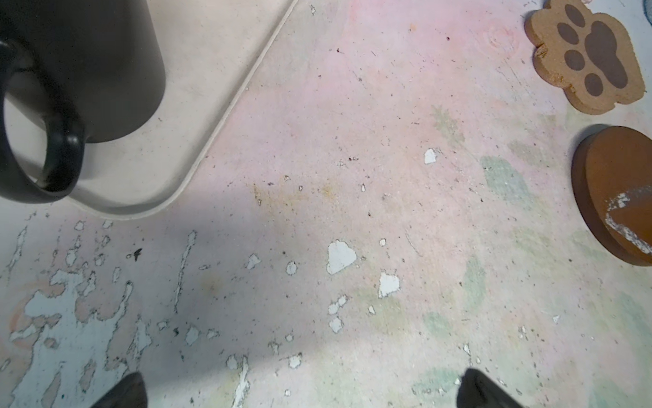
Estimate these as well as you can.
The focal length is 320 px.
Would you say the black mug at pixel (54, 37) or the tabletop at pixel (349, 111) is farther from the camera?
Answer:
The tabletop.
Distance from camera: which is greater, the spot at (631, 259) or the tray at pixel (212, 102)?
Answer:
The spot at (631, 259).
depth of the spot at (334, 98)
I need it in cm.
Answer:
Roughly 22.4 cm.
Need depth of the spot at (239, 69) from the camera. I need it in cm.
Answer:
Roughly 20.5 cm.
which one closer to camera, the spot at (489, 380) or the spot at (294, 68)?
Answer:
The spot at (489, 380).
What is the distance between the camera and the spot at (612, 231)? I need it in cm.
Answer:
Roughly 26.1 cm.
